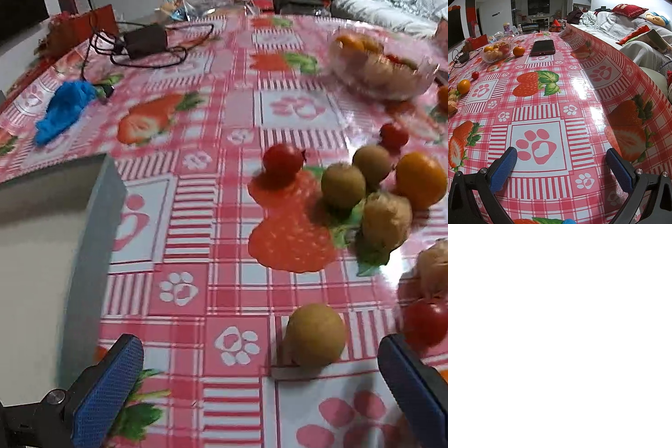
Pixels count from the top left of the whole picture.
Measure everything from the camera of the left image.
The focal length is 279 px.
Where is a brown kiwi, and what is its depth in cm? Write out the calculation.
Location: (314, 334)
Edges: (285, 327), (345, 347)
Size in pixels = sqrt((345 - 285)^2 + (347 - 327)^2) = 63 px
Actual size ≈ 2.5 cm
Depth = focal length * actual size / size in pixels = 279 * 2.5 / 63 = 11.1 cm
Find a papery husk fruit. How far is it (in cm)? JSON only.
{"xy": [441, 265], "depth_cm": 11.3}
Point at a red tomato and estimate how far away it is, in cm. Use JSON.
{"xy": [425, 323], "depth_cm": 10.6}
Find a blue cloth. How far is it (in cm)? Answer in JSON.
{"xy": [64, 109], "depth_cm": 23.1}
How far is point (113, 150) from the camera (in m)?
0.194
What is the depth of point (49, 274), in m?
0.135
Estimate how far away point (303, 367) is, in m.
0.112
